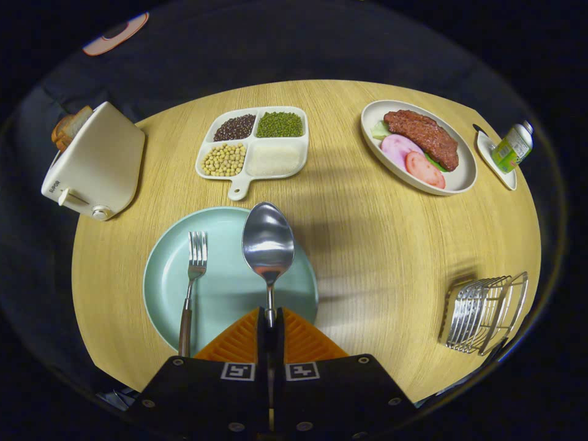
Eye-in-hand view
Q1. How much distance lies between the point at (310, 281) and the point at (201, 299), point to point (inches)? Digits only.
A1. 5

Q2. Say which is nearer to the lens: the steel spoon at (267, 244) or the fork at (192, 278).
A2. steel spoon

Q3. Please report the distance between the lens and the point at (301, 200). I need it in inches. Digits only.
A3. 10

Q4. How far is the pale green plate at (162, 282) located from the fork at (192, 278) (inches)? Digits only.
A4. 2

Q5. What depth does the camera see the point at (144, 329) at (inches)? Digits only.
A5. 8

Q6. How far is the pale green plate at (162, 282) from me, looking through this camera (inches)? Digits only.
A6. 8

